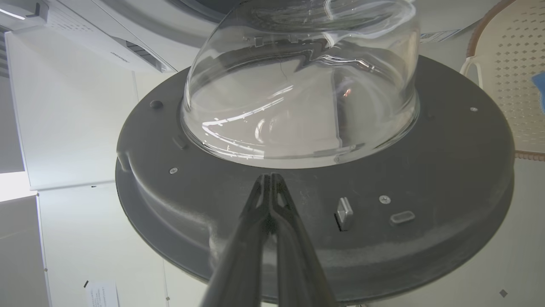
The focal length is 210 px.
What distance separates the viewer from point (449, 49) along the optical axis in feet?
1.769

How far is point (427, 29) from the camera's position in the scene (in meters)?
0.433
